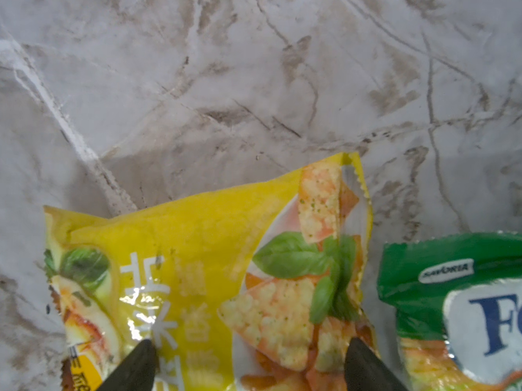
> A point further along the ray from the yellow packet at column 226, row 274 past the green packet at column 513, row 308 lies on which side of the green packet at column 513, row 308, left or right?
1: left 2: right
2: right
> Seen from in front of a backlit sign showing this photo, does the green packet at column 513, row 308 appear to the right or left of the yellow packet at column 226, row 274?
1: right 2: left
1: right
